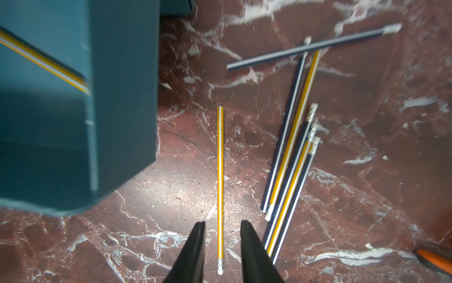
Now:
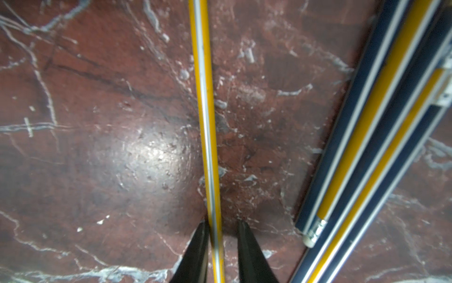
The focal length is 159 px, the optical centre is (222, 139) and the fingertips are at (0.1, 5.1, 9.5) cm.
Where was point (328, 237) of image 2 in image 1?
[276, 215]
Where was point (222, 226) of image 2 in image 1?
[224, 208]
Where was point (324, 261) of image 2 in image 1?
[276, 230]
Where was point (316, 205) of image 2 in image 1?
[267, 197]
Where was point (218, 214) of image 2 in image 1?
[223, 199]
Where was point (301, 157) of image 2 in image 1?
[261, 173]
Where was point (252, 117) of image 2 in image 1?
[239, 155]
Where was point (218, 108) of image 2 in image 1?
[225, 150]
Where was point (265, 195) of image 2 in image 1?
[246, 192]
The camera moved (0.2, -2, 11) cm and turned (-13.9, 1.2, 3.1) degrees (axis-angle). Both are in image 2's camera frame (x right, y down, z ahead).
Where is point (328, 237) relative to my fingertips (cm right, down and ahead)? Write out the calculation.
Same point in image 1: (276, 215)
Lens distortion: small
Corrected for the turn = (276, 215) rotated by (13.9, -1.2, -3.1) degrees = (271, 169)
Parallax in y = 169 − 237 = -68 px
Pixels from centre = 169 − 139 = 30 px
Depth = (focal length × move down − pixels from centre × move ahead) / parallax = (159 × (-2) − 30 × 11) / (-68) = (-318 − 330) / (-68) = -648 / (-68) = 9.5 cm
Right of the camera ≈ 6.4 cm
Down from the camera ≈ 5.5 cm
Offset = (right, down, depth) − fingertips = (6.4, 5.5, 9.5) − (0.1, 5.1, 9.5) = (6.3, 0.4, 0.0) cm
Would the fingertips close on that exact spot? no
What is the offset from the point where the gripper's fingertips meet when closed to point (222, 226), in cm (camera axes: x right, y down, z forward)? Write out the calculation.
Same point in image 1: (224, 208)
Lens distortion: small
Corrected for the turn = (224, 208) rotated by (13.9, -1.2, -3.1) degrees = (223, 166)
Parallax in y = 166 − 226 = -60 px
Pixels from centre = 166 − 139 = 27 px
Depth = (focal length × move down − pixels from centre × move ahead) / parallax = (159 × (-2) − 27 × 11) / (-60) = (-318 − 297) / (-60) = -615 / (-60) = 10.2 cm
Right of the camera ≈ 0.0 cm
Down from the camera ≈ 5.2 cm
Offset = (right, down, depth) − fingertips = (0.0, 5.2, 10.2) − (0.1, 5.1, 9.5) = (-0.1, 0.1, 0.7) cm
Would the fingertips close on that exact spot? maybe
